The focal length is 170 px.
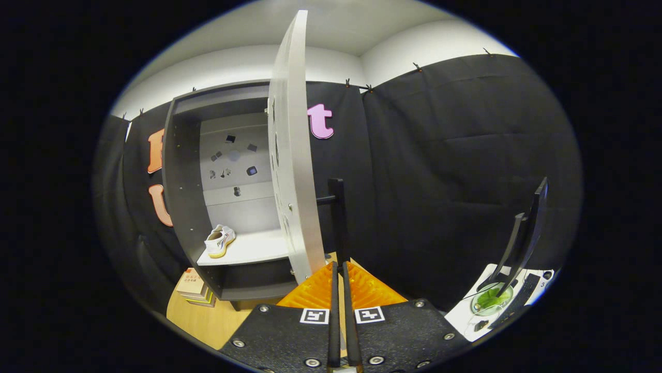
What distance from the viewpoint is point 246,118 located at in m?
0.604

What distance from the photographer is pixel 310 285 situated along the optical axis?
3.84 inches

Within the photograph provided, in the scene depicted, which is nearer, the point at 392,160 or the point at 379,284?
the point at 379,284

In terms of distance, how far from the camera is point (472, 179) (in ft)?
2.004

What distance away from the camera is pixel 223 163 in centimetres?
59.0

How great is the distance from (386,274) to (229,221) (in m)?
1.180

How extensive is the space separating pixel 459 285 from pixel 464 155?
2.740 feet

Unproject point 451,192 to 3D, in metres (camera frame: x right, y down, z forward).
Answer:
(0.597, -0.005, 0.727)

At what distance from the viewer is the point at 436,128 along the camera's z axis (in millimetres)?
738

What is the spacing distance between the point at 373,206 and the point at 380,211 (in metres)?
0.073

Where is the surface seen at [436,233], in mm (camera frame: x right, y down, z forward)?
(572, 262, 809)

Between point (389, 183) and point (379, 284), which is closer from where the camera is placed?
point (379, 284)

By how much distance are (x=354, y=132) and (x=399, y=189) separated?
1.667 ft

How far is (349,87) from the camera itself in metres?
0.993

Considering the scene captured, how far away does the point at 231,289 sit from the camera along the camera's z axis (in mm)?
440

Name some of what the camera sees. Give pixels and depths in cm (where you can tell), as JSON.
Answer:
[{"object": "pale shelf", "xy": [248, 251], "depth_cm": 46.0}, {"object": "dark grey wooden shoe cabinet", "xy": [178, 176]}, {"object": "yellow sole", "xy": [220, 241], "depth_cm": 42.5}, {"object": "light wooden tabletop", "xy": [207, 318]}, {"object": "open door", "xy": [292, 155]}]

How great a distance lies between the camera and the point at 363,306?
0.072 m

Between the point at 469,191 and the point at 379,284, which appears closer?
the point at 379,284
